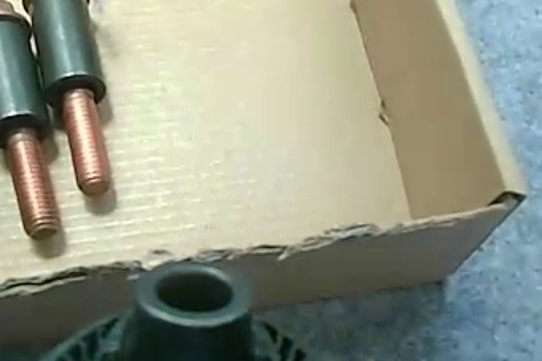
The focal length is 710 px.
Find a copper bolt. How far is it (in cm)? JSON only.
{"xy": [91, 164], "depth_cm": 19.7}
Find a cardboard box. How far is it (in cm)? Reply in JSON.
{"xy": [307, 140], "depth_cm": 21.7}
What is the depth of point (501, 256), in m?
0.204
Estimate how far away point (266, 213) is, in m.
0.206
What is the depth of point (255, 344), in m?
0.116
